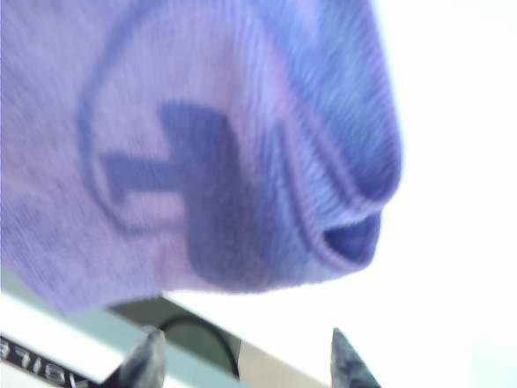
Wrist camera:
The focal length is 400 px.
1. Can you confirm the jaws are lined up with the cloth near [200, 138] to within 24 mm? Yes or no?
no
2. Along the gripper's forward direction, how far do the fingertips have left to the cloth near [200, 138] in mm? Roughly is fine.
43
